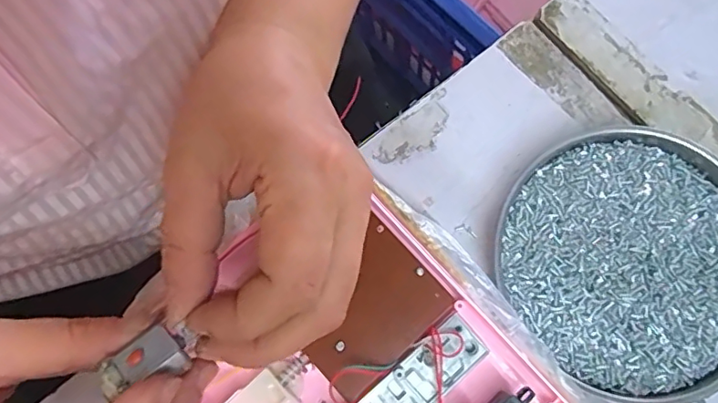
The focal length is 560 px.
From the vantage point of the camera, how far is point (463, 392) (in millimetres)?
257

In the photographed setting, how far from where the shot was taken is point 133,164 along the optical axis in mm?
273

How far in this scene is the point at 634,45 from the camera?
314mm

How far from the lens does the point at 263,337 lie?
0.194 metres

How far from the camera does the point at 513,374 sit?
255 millimetres

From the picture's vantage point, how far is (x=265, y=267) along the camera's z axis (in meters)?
0.179

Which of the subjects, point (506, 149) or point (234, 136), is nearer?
point (234, 136)

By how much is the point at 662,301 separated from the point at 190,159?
0.236 metres

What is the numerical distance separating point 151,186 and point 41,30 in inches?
4.12

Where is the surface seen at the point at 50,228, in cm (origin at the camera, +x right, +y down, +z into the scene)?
(-15.4, 1.4, 28.8)

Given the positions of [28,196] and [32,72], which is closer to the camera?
[32,72]

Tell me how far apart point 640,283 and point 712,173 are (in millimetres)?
69

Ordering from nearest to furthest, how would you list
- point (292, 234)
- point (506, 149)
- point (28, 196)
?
point (292, 234)
point (28, 196)
point (506, 149)

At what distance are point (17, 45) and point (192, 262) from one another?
0.100m

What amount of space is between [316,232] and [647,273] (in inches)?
7.68

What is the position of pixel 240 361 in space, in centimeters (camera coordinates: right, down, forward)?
(-4.1, 5.6, 19.7)

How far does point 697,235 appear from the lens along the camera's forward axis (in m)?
0.280

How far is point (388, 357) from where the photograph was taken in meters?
0.253

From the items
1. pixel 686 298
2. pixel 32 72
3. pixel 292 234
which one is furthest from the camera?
pixel 686 298

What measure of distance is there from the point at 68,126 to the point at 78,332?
8.5 cm

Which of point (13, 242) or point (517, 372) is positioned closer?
point (517, 372)

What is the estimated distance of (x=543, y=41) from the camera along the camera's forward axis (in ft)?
1.074

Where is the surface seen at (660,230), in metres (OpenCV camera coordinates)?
(0.158, 0.015, 0.282)
